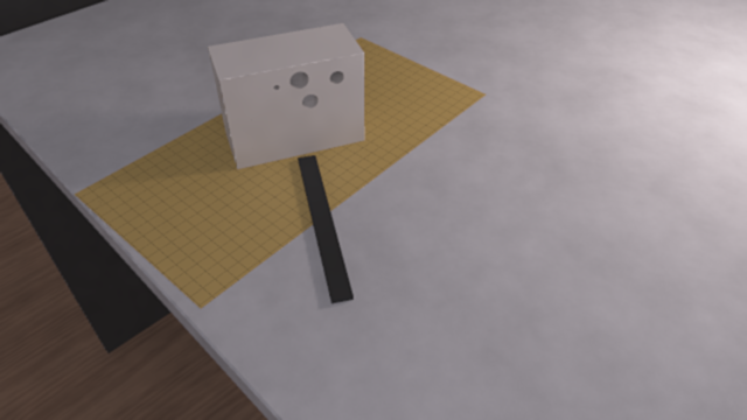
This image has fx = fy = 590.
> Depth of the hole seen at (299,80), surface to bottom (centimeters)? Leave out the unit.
2
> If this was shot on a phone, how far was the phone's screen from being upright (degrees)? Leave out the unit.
45
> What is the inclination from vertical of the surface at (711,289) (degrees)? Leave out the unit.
90
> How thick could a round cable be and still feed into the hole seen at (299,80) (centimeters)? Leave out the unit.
2
